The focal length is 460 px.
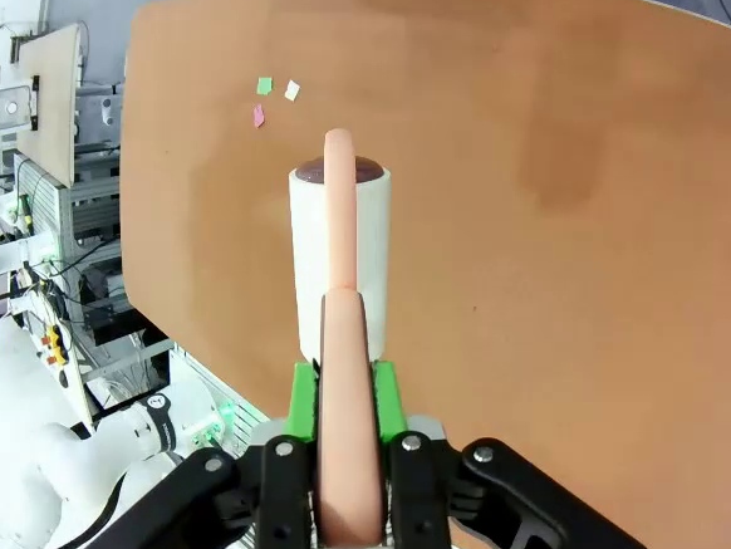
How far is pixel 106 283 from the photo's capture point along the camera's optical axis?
195.0 centimetres

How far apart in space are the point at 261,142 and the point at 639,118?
409 mm

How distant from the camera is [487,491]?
0.318 ft

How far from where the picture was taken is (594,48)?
28.9cm

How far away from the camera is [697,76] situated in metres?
0.25

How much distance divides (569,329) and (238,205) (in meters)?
0.43

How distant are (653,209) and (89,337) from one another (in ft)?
6.89

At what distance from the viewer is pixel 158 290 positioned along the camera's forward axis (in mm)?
771

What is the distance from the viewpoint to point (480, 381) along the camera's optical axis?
0.42 meters

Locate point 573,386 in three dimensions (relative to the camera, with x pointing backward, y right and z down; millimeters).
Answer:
(-363, 183, 96)

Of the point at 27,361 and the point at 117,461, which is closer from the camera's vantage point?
the point at 117,461

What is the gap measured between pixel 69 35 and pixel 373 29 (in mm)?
1469

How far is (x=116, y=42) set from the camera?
7.857 ft

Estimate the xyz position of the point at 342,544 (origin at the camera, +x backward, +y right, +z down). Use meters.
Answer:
(-0.095, -0.005, 0.064)

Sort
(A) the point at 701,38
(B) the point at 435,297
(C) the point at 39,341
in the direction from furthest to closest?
(C) the point at 39,341 > (B) the point at 435,297 > (A) the point at 701,38

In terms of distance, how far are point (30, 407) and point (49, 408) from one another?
0.620 feet

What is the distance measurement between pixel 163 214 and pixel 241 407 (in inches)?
15.76

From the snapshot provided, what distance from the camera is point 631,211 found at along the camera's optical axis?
1.002ft

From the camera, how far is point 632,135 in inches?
11.45

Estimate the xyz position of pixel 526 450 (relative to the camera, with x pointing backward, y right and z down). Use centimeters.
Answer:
(-40.2, 15.8, 17.0)

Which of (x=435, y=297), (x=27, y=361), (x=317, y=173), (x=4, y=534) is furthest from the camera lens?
(x=27, y=361)

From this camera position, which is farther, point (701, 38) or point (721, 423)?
point (721, 423)

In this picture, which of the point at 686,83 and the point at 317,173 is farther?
the point at 686,83
